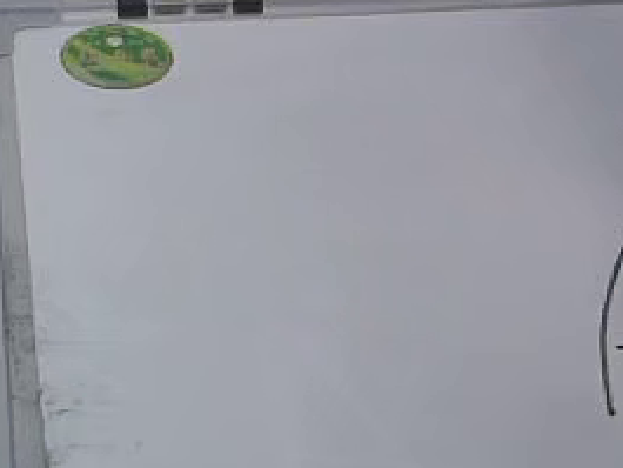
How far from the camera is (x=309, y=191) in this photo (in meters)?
0.509

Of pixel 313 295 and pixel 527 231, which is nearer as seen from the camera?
pixel 313 295

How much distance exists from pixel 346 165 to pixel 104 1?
16.9 cm

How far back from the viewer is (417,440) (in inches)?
16.44

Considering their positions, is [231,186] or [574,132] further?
[574,132]

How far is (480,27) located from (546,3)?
0.047 metres

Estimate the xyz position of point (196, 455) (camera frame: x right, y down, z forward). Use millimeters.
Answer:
(-40, 77, 398)

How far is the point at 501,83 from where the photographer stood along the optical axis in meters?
0.588

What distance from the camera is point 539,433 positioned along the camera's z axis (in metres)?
0.428

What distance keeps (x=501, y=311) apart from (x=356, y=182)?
9.0 centimetres

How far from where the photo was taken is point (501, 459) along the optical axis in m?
0.417

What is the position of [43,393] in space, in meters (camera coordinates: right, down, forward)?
(-0.096, 0.058, 0.407)

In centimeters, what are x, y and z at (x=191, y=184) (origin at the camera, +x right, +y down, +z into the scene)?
(-5.2, -2.2, 50.3)

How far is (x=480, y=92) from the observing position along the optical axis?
22.81 inches

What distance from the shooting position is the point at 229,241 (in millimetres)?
480

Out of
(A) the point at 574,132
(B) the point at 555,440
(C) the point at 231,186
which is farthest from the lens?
(A) the point at 574,132

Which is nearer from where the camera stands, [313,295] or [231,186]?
[313,295]

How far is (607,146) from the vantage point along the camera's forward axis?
22.05 inches

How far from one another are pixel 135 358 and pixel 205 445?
47 millimetres

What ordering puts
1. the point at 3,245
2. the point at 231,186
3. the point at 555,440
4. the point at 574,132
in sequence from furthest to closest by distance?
the point at 574,132
the point at 231,186
the point at 3,245
the point at 555,440

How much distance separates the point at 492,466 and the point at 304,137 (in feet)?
0.619

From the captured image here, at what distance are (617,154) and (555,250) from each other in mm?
79

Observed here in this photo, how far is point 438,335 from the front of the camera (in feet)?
1.498
